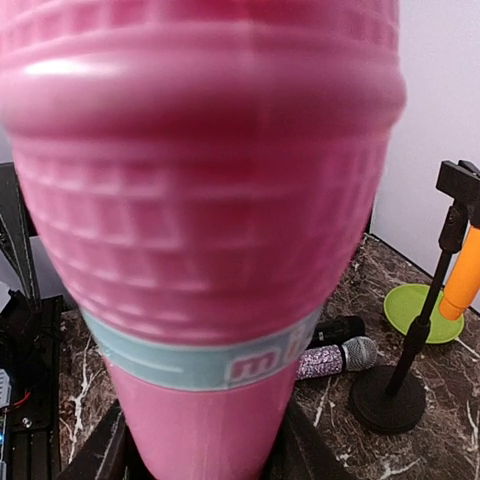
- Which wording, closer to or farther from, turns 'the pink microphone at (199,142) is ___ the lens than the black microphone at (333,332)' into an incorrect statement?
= farther from
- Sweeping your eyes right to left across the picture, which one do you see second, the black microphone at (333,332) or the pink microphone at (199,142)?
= the pink microphone
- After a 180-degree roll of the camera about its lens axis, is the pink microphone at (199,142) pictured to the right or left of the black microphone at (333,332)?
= right
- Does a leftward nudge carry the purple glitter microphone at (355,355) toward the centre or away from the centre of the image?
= toward the centre
